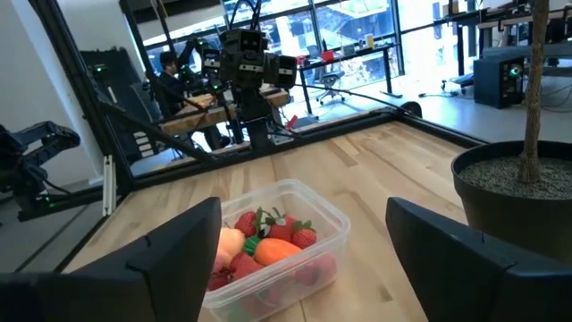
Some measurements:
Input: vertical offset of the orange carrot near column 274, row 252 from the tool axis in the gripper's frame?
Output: Move 15.4 centimeters down.
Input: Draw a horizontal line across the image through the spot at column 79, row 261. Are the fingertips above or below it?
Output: In the image, the fingertips are above the spot at column 79, row 261.
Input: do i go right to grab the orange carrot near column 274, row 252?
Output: No
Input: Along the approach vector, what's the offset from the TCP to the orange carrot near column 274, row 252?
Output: 17.2 centimeters or so.
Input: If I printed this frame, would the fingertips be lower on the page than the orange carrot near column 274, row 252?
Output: No.
